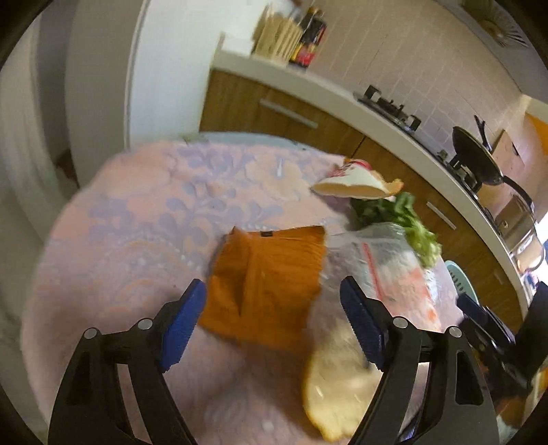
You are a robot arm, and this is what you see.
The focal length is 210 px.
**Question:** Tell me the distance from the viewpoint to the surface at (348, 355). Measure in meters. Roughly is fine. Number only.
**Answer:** 0.11

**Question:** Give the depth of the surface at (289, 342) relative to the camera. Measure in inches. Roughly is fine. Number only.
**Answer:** 5

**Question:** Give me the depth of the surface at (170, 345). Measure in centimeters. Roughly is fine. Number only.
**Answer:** 6

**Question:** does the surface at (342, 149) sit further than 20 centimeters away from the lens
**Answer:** Yes

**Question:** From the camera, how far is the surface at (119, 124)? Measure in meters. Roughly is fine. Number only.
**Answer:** 0.26

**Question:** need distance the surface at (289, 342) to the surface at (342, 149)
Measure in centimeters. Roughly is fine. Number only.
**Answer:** 44

